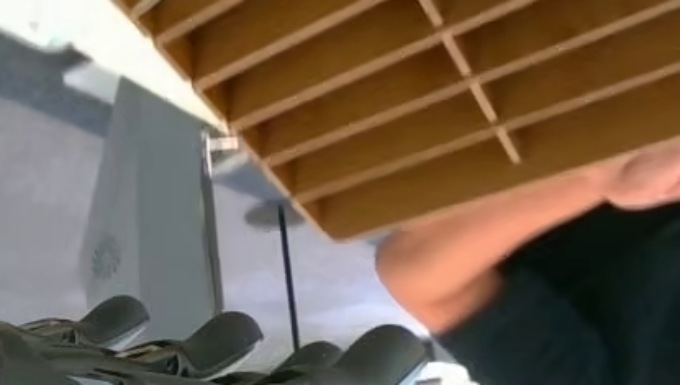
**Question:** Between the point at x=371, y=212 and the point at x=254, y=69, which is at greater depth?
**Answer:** the point at x=371, y=212

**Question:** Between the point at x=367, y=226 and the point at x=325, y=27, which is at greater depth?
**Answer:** the point at x=367, y=226

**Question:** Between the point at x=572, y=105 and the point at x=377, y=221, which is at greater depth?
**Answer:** the point at x=377, y=221

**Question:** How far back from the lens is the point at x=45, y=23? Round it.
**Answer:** 32 cm

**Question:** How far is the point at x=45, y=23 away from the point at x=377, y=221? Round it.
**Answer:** 18 cm

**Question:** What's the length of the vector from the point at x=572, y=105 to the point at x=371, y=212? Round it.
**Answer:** 10 cm

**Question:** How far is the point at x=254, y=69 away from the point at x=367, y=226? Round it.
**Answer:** 10 cm

